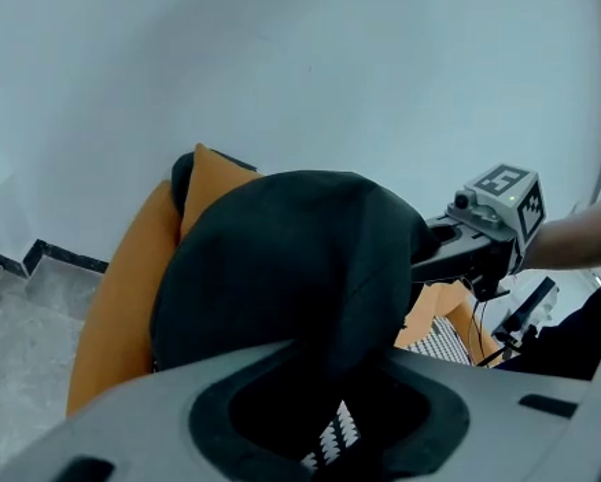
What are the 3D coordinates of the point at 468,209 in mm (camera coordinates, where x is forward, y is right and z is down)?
(213, 214, -41)

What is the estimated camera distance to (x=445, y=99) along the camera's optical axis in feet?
1.598

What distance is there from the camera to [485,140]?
0.608 meters

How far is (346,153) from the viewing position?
57.9 centimetres

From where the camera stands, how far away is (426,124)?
54.2 cm

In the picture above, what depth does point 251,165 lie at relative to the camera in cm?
54.3

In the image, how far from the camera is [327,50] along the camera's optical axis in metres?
0.378

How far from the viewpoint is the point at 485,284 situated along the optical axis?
20.3cm

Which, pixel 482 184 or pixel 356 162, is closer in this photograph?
pixel 482 184

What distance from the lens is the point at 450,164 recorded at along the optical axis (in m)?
0.670

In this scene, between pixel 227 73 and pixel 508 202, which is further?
pixel 227 73

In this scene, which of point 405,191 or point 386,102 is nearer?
point 386,102

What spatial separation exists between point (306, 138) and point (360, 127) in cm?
15.9

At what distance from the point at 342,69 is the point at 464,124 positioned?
51.1 centimetres

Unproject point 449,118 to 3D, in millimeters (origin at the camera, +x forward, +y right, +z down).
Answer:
(535, 499, -422)

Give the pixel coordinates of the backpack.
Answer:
[283,289]

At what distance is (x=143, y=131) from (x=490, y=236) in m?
0.697

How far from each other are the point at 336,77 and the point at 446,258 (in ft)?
1.630
